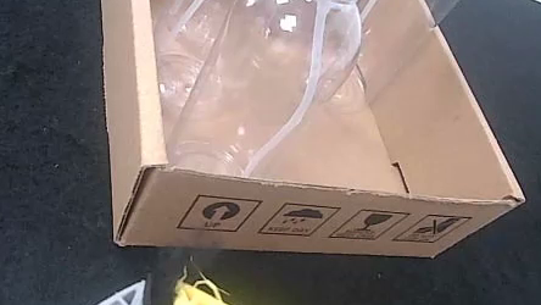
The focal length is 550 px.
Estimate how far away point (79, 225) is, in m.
0.21
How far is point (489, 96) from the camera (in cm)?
35.1
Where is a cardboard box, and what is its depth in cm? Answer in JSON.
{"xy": [431, 178], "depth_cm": 26.0}
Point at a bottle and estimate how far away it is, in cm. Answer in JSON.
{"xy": [282, 56], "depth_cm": 16.9}
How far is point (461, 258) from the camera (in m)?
0.27
